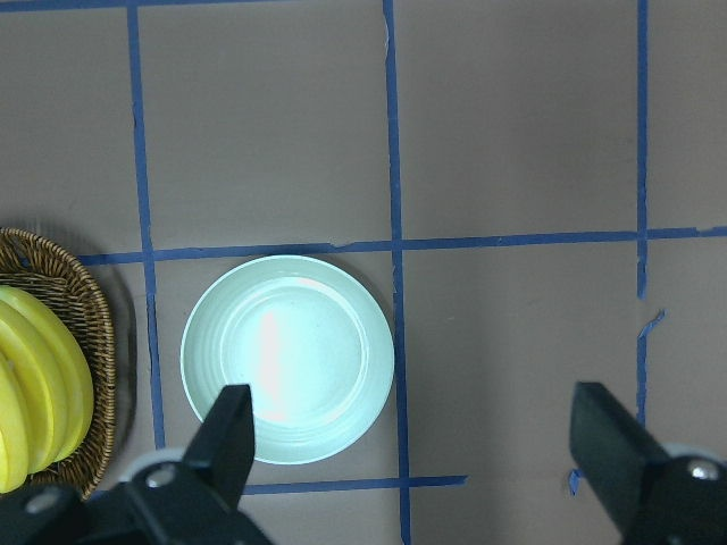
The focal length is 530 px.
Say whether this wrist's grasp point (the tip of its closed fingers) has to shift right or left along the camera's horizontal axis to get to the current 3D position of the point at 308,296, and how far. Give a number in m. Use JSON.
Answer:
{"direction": "left", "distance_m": 0.073}

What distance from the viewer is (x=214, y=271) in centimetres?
51.1

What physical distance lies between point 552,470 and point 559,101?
36.3cm

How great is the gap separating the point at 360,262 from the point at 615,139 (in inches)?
10.73

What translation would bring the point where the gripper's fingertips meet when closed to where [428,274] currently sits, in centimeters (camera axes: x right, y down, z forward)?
(4.3, -3.5, 35.6)

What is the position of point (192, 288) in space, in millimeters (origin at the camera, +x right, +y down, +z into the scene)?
(-174, 18, 512)

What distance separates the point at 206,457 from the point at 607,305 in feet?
1.604

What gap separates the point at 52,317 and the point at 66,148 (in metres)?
0.160

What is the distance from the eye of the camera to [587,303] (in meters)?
0.520

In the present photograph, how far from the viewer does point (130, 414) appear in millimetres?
519

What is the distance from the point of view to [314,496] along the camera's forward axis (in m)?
0.528

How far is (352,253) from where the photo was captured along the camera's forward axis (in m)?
0.512

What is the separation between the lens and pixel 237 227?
0.509m

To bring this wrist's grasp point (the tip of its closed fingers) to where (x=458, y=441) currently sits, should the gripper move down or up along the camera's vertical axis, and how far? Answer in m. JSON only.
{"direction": "down", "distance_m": 0.131}

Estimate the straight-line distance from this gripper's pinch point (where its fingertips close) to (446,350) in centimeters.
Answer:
36.9

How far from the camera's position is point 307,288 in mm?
506

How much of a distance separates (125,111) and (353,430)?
37.1cm

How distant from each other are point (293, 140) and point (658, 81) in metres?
0.354

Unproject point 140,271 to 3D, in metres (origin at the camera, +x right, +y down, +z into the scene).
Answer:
(-0.223, 0.001, 0.510)

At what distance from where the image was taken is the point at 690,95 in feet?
1.674

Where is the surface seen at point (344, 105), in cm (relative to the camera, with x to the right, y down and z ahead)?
(-2.7, -15.7, 50.3)

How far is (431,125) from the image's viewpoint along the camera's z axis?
19.92 inches
